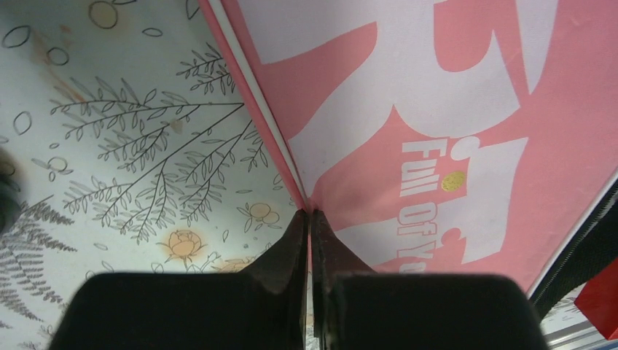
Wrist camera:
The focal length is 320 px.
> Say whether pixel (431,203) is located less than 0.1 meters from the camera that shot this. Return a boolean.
false
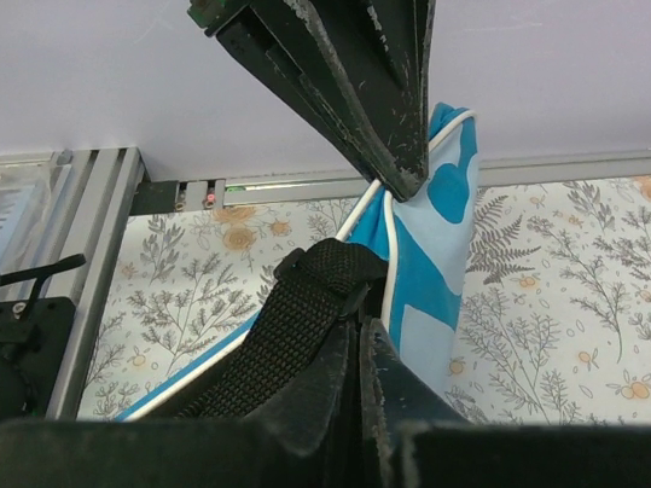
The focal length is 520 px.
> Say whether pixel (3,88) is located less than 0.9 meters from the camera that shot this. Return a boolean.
true
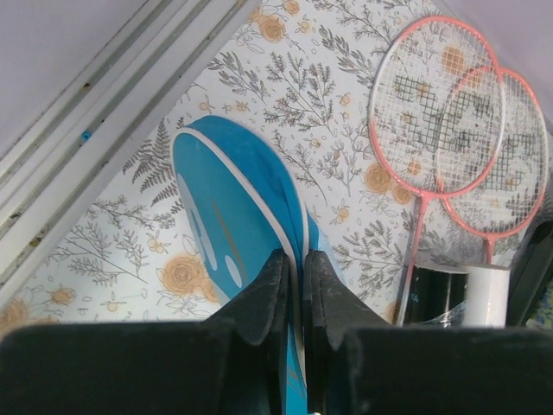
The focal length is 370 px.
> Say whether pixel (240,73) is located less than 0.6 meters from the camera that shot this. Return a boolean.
true
